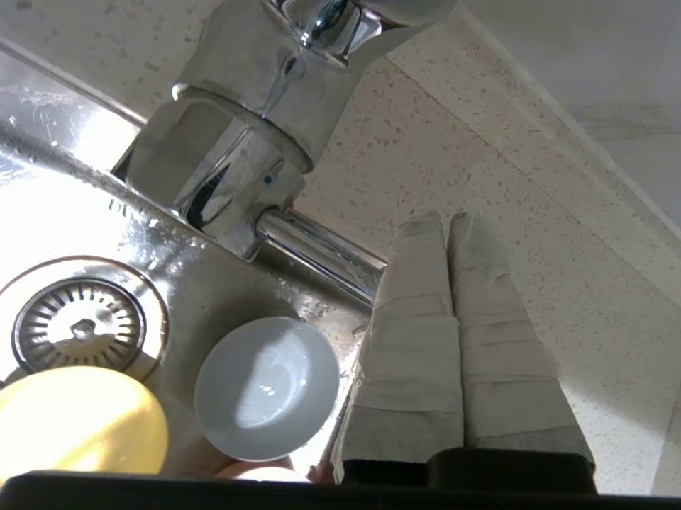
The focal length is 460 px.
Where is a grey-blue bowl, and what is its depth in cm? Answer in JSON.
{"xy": [267, 386], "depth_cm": 39.1}
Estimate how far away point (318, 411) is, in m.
0.399
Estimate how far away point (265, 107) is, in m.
0.124
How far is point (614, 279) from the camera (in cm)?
31.9
